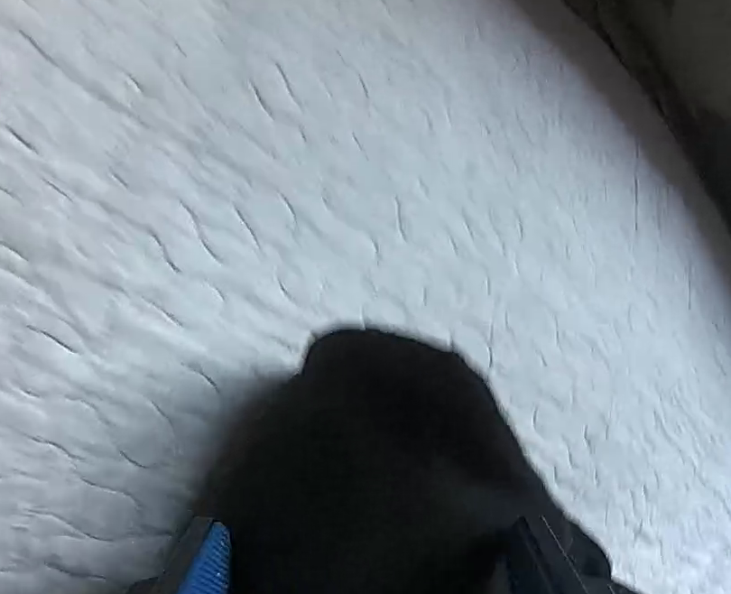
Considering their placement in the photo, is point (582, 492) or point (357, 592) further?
point (582, 492)

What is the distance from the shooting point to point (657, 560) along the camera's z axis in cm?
31.9

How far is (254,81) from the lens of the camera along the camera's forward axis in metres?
0.183

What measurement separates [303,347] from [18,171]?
0.109 metres

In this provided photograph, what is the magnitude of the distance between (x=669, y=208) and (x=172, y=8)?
35.7 cm

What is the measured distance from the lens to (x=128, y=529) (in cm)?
14.0

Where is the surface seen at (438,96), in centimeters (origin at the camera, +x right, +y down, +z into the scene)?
(3.1, -9.0, 23.5)

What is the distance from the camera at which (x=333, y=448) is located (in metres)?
0.146

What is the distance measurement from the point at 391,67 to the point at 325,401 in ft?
0.474

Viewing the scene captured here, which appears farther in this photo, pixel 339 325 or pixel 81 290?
pixel 339 325

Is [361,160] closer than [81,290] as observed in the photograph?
No

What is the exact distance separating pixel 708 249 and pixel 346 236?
0.378m

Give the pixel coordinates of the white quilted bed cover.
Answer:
(32, 150)

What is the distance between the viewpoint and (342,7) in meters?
0.212

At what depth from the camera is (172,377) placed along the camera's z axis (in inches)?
6.14

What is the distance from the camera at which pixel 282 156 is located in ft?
0.615

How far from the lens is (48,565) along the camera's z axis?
125mm

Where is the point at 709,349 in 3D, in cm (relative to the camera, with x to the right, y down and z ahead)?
(28.2, 3.3, 39.4)

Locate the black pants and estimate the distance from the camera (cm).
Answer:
(377, 440), 14.7 cm
